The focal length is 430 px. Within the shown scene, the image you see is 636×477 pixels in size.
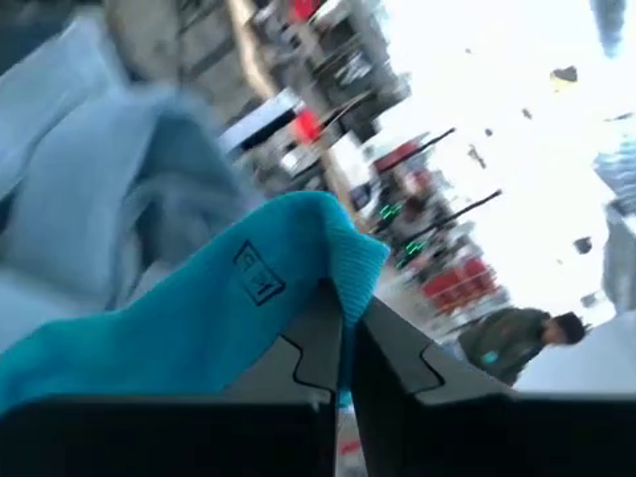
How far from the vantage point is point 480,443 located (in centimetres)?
4.0

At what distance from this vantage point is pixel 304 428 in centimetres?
3.5

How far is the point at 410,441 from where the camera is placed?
58 millimetres

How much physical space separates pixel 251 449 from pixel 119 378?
103mm

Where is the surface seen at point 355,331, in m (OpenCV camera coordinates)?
(0.007, 0.018, 0.084)

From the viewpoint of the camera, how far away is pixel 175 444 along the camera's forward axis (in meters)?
0.035

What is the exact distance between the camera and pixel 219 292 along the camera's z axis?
11.7 centimetres

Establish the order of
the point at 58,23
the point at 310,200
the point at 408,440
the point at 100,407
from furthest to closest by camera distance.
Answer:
1. the point at 58,23
2. the point at 310,200
3. the point at 408,440
4. the point at 100,407

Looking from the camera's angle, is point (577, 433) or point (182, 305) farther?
point (182, 305)

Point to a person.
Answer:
(514, 343)

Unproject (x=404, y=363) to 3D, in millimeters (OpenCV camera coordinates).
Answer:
(13, 19, 67)

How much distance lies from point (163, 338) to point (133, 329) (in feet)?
0.033

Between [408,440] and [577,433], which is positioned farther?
[408,440]

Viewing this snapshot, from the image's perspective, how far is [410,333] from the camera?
7.8 cm

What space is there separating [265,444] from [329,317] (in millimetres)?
50

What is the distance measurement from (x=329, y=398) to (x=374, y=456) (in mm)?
26

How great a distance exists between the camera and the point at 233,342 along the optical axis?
0.379 ft

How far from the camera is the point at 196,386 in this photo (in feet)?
0.386
